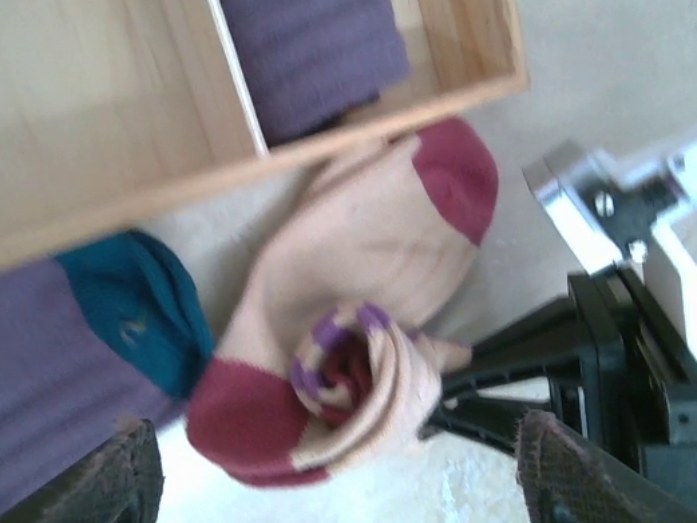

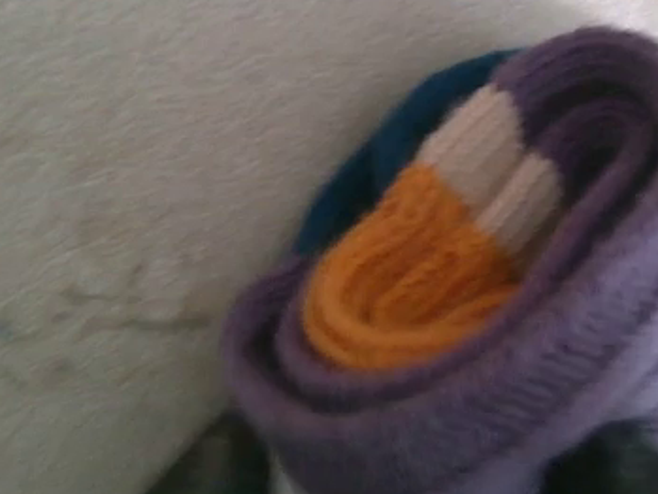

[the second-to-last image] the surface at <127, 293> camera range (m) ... 0.167
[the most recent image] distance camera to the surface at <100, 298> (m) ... 0.088
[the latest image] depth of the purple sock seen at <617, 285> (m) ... 0.071
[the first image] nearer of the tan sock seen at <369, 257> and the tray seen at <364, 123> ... tray
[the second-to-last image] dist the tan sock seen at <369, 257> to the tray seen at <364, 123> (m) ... 0.068
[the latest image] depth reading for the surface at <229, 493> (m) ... 0.075
